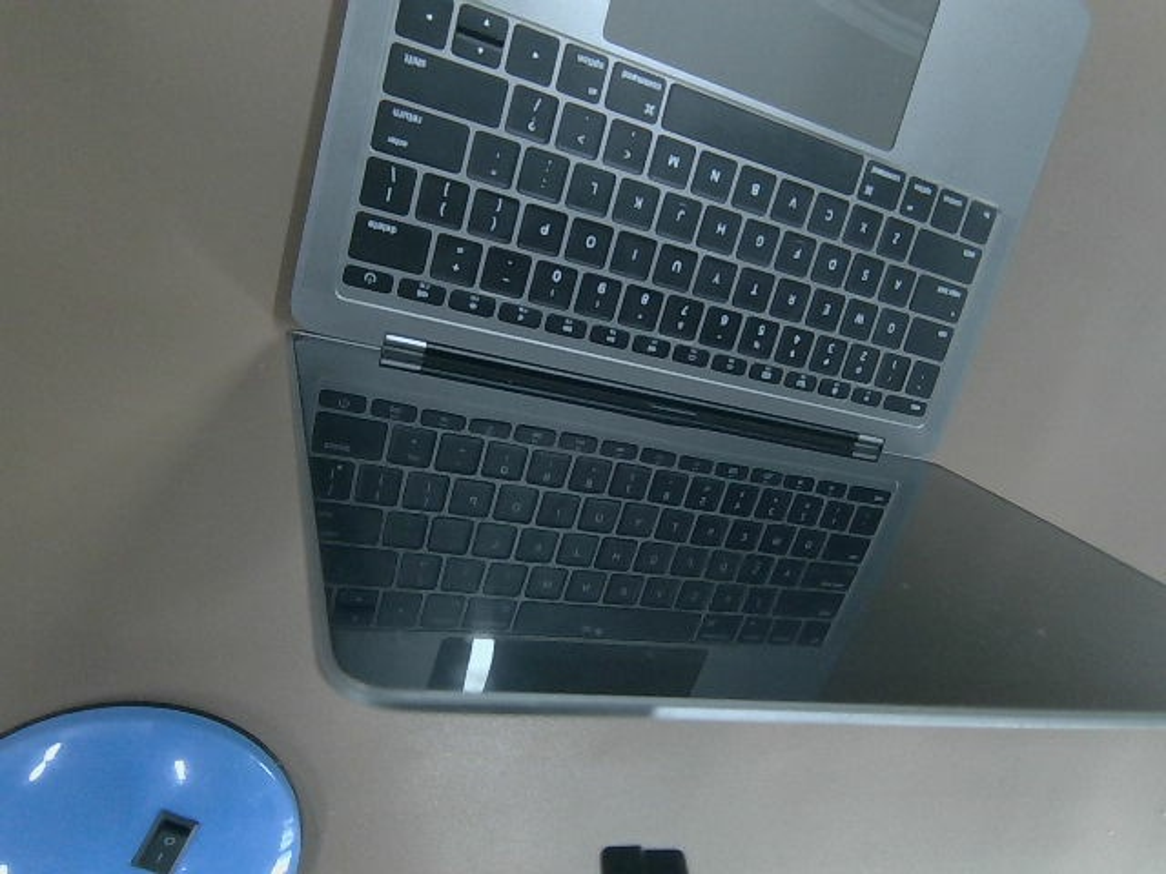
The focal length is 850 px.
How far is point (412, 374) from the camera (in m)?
0.296
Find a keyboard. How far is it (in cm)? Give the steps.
Position in the image: (460, 523)
Edge pixels: (315, 504), (845, 596)
Size in pixels = sqrt((845 - 315)^2 + (596 - 504)^2) = 538 px
Physical size ≈ 12.4 cm
Depth = focal length * physical size / size in pixels = 850 * 12.4 / 538 = 19.6 cm
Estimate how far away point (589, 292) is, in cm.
32.6
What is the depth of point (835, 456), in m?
0.367
